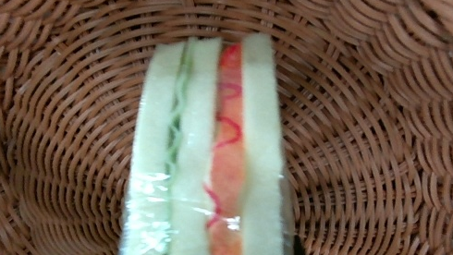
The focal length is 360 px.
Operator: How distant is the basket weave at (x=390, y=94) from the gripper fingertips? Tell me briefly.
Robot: 104 mm from the fingertips.
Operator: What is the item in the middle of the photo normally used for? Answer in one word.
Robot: Eating
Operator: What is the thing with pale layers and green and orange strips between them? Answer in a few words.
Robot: A sandwich in clear wrap
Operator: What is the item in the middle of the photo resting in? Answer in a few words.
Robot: A brown woven wicker basket
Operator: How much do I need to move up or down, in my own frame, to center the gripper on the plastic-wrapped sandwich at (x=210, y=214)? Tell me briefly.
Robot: Target offset 36 mm up.
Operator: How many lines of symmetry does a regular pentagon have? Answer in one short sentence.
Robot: A regular pentagon has five lines of symmetry.
